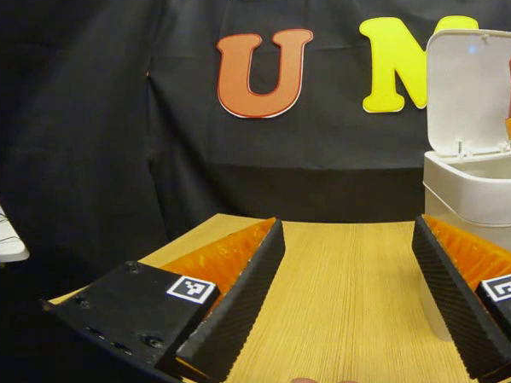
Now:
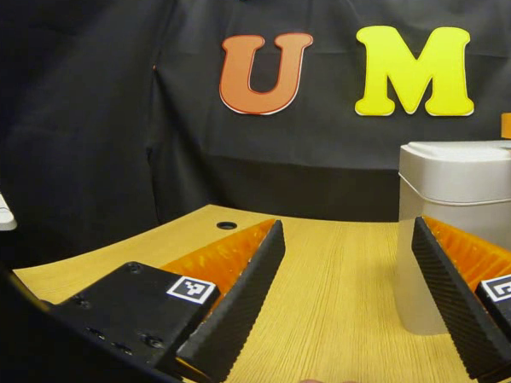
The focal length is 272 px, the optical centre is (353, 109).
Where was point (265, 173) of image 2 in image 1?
[274, 179]
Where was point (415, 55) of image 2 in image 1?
[423, 46]
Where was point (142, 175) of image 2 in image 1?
[145, 188]
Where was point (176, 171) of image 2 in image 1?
[180, 182]
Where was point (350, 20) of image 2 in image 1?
[351, 13]
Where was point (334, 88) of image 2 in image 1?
[340, 85]
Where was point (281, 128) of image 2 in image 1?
[286, 131]
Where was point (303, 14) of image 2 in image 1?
[300, 9]
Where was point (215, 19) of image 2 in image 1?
[207, 19]
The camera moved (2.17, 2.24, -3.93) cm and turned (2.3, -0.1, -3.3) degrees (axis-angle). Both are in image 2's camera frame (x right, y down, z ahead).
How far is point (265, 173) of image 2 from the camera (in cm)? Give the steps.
In image 1: (274, 179)
Lens distortion: too large to triangulate
Depth ≈ 70.7 cm
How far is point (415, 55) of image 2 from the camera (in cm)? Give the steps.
In image 1: (423, 46)
Lens distortion: too large to triangulate
Depth ≈ 73.3 cm
